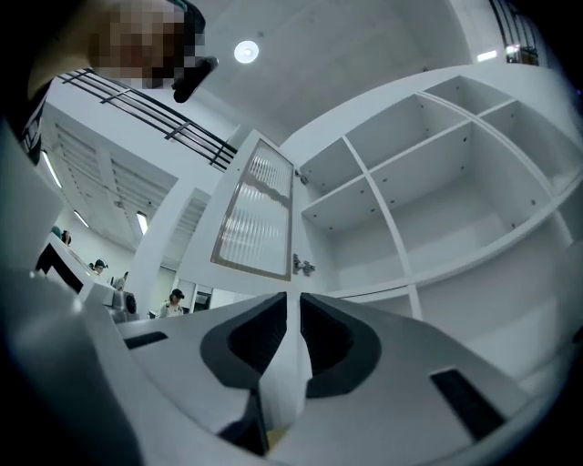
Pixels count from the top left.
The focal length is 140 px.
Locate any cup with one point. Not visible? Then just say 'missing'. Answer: missing
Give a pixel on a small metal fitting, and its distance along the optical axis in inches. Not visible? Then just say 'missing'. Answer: x=303, y=265, 16.4 inches
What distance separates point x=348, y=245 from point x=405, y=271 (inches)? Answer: Just about 14.9 inches.
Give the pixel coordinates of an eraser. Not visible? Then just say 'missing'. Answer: missing
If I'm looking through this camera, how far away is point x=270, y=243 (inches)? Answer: 14.5 inches or so.
